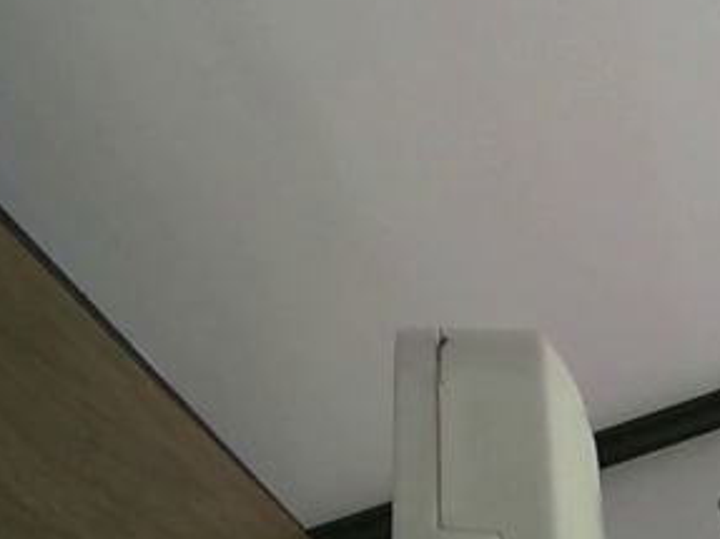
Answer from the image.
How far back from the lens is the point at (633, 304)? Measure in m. ~0.821 meters.
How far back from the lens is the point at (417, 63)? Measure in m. ~0.612 meters.
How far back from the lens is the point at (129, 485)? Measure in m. ~0.635 meters.
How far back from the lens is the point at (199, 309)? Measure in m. ~0.744 meters.
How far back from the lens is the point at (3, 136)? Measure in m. ~0.611 meters.
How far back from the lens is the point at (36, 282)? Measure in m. ~0.617 meters.
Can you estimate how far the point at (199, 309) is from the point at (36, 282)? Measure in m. ~0.149 meters.
